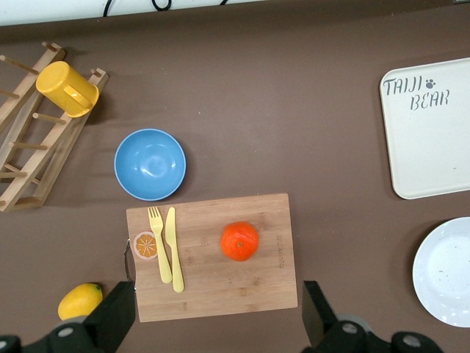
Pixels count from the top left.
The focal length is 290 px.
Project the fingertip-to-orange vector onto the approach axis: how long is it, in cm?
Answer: 35.0
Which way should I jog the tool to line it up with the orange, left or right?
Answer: right
